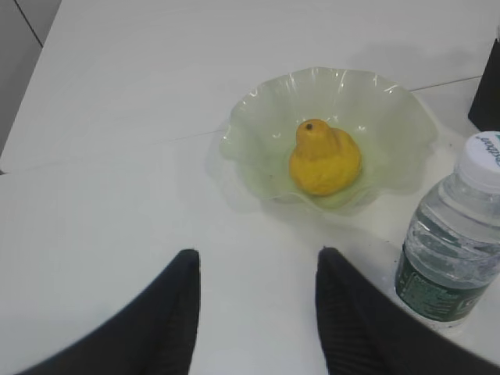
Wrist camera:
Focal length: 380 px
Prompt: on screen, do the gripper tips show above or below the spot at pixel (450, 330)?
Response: In the picture, the gripper tips are above the spot at pixel (450, 330).

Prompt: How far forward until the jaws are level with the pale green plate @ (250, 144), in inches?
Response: Close to 13.0 in.

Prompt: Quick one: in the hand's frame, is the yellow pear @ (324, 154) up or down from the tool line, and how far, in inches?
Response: The up/down offset of the yellow pear @ (324, 154) from the tool axis, in the gripper's frame, is 1.6 in down.

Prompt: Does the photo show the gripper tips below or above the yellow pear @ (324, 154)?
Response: In the photo, the gripper tips are below the yellow pear @ (324, 154).

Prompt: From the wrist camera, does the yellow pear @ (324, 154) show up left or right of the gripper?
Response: Right, no doubt.

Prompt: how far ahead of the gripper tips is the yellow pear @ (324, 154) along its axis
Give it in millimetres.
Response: It's 254 mm.

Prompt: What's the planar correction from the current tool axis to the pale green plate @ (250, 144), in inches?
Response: It's 0.2 in to the left and 2.2 in down in the gripper's frame.

